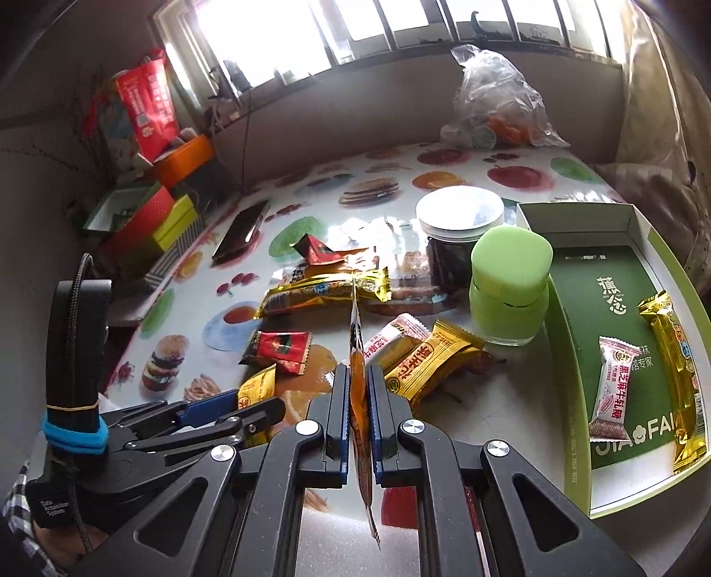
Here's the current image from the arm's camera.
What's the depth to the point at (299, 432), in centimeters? 7.6
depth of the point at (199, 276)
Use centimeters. 39.4
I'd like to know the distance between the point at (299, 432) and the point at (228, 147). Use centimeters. 76.7
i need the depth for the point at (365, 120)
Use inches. 20.5
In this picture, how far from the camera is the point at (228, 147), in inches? 23.5
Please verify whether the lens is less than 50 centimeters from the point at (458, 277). yes
